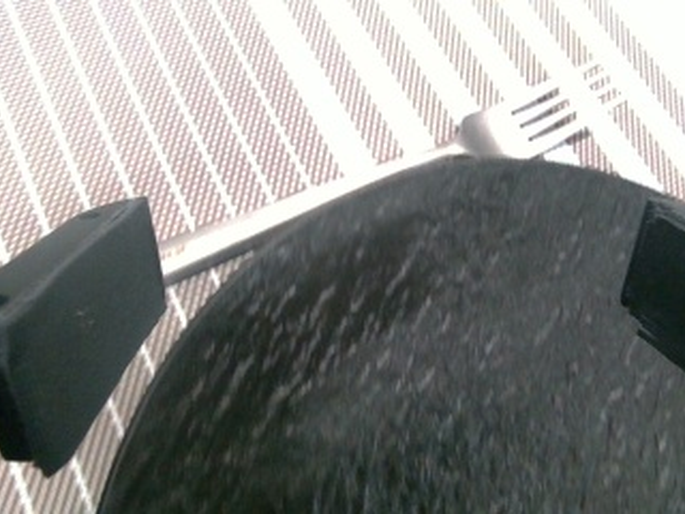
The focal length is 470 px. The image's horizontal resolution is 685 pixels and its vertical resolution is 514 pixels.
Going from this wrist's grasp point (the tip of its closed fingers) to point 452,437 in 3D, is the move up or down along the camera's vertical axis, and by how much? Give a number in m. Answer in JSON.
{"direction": "down", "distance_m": 0.050}

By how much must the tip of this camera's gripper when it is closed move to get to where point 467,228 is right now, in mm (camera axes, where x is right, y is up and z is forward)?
(26, 4, 22)

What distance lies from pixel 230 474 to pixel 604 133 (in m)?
0.17

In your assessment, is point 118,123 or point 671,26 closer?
point 118,123

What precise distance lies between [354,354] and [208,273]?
0.06 m

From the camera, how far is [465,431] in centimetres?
11.7

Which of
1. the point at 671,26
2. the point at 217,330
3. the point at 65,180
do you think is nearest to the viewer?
the point at 217,330

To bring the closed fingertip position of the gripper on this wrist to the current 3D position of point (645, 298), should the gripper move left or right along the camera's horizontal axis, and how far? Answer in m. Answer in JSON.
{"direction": "right", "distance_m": 0.047}

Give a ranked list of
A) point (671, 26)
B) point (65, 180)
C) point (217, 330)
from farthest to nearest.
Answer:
point (671, 26)
point (65, 180)
point (217, 330)

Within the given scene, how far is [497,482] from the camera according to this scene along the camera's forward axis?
0.12 m

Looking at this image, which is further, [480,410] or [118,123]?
[118,123]

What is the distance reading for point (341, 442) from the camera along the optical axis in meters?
0.11

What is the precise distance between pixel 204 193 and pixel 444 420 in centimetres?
10.3

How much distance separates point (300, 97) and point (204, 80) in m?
0.04

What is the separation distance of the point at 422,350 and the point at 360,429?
0.083ft

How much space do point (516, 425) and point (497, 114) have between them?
0.362 ft

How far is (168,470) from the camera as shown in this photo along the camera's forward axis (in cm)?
10.2

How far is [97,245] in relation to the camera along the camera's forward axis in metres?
0.07

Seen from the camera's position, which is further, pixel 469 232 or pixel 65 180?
pixel 65 180

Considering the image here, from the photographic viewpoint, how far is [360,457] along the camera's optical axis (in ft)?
0.37

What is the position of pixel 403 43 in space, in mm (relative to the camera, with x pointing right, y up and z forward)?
(24, 82, 178)

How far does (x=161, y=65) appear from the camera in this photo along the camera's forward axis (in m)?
0.17

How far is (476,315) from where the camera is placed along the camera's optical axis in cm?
12.4

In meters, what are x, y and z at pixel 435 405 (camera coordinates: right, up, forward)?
(0.024, -0.038, 0.117)

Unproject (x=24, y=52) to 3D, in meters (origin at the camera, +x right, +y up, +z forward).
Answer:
(-0.111, 0.072, 0.167)

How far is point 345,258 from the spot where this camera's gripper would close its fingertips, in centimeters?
1.7

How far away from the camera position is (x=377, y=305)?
0.12 m
